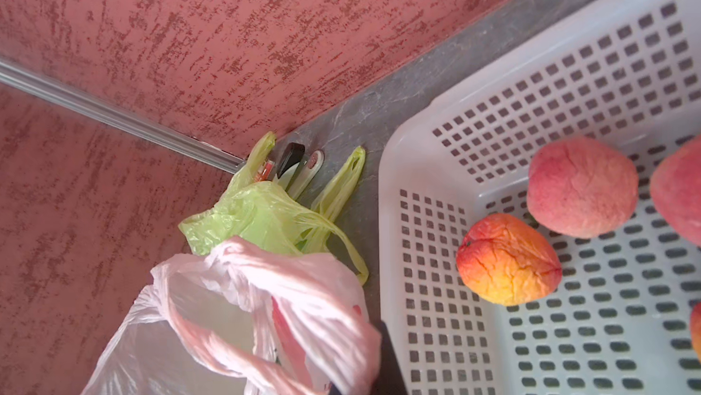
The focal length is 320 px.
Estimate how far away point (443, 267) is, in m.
0.272
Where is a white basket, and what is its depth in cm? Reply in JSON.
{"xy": [694, 53], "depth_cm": 19.6}
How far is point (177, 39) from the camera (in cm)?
52.1
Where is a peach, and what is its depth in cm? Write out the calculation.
Position in the image: (510, 268)
Edge pixels: (483, 298), (533, 229)
Apparent span = √((533 − 483)² + (298 − 229)²) = 85 px
Real span ≈ 5.9 cm
Depth = focal length × real span / apparent span = 320 × 5.9 / 85 = 22.2 cm
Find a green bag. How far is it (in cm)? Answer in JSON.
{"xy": [255, 212], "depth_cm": 56.2}
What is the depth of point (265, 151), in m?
0.682
